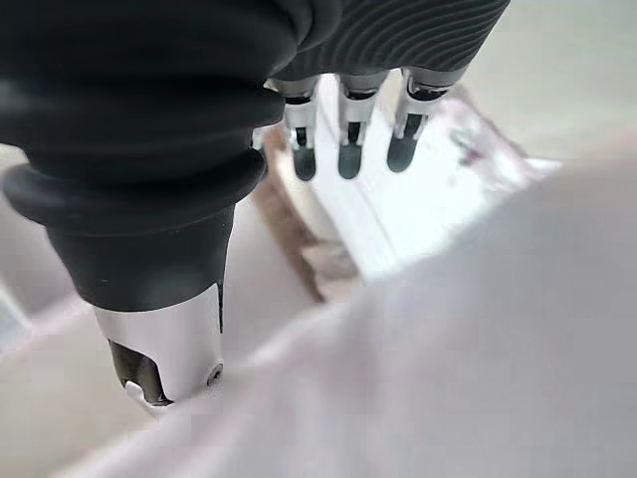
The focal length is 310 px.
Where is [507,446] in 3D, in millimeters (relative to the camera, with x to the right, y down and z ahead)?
(52, 50, 81)

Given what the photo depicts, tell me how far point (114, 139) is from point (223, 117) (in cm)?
1.7

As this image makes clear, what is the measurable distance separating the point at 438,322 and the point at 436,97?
98mm

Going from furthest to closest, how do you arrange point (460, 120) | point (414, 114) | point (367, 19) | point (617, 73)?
point (460, 120) → point (617, 73) → point (414, 114) → point (367, 19)

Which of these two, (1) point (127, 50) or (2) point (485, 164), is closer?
(1) point (127, 50)

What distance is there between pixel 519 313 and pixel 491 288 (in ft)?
0.04

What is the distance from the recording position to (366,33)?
0.261 ft

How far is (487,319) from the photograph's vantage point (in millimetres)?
106

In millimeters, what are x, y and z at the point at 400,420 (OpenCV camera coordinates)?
(27, 47, 89)

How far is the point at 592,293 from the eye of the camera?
105mm

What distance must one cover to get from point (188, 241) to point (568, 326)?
11.5 cm

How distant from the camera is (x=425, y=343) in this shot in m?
0.10

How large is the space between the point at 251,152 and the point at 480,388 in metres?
0.09

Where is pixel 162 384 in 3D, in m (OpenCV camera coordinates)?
(-0.042, 0.038, 0.092)

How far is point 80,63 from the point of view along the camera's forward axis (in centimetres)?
3.9

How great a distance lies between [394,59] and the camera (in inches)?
3.56

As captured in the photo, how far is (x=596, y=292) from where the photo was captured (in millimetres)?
105

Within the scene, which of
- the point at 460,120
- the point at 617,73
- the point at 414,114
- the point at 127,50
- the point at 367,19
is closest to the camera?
the point at 127,50

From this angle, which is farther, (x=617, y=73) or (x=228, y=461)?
(x=617, y=73)

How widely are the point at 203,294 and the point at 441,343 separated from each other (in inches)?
3.04

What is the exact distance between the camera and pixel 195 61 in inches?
1.83

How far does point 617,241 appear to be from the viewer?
0.12 m

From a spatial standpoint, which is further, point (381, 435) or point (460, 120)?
point (460, 120)
